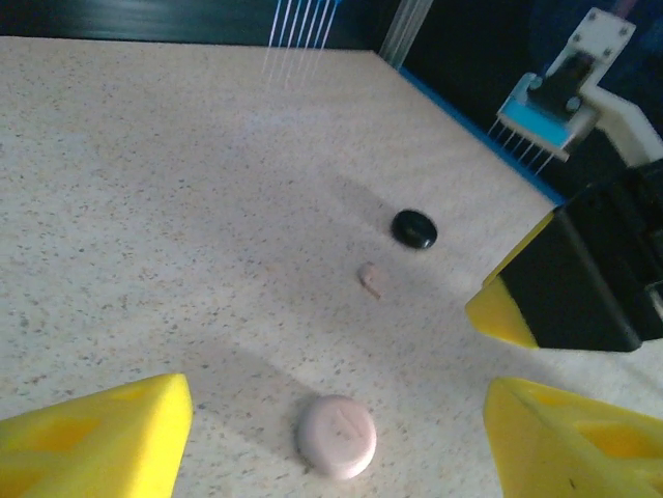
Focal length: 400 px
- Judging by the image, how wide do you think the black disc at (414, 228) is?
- I'd put it at 4.9 cm.
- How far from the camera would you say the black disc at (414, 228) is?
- Around 41.0 cm.
